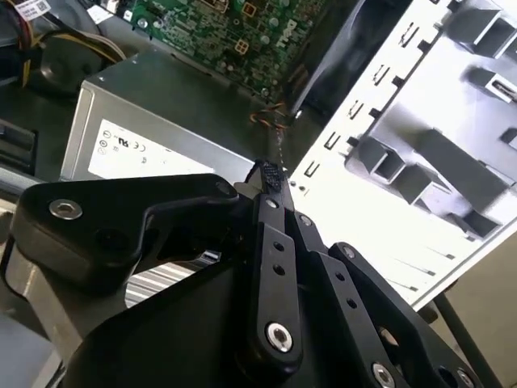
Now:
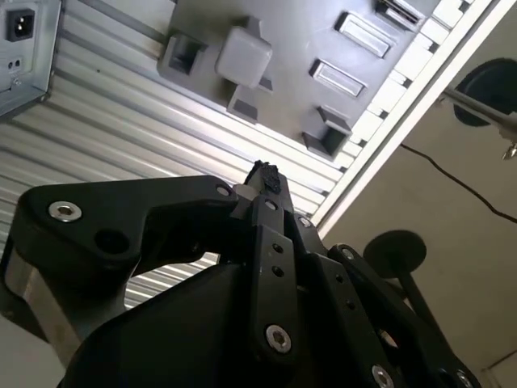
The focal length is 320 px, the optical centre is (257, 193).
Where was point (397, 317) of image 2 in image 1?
on the gripper
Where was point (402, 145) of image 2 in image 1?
hidden
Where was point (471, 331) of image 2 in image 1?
[495, 350]
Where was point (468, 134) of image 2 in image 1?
hidden
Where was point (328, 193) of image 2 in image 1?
[453, 256]
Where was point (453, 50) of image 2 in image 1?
out of view
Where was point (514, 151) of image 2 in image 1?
out of view
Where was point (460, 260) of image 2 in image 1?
[490, 282]
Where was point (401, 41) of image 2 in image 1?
out of view
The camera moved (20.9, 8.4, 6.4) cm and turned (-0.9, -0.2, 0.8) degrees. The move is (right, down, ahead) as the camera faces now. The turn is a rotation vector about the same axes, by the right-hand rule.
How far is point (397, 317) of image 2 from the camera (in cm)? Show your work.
In image 1: it moves with the camera, so can't triangulate
Estimated depth ≈ 9.3 cm
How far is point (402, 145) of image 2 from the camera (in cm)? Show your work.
In image 1: hidden, so can't triangulate
Estimated depth ≈ 122.9 cm
